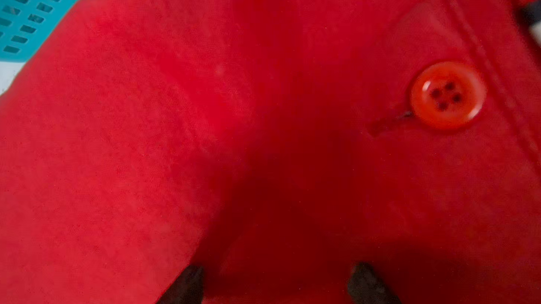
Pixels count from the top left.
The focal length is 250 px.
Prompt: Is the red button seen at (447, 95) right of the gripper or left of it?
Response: right

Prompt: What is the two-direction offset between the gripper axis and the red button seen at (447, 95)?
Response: 2.2 in right, 2.5 in up

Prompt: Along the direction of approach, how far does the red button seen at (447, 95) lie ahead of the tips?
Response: about 0.6 in

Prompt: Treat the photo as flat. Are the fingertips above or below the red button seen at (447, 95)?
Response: below

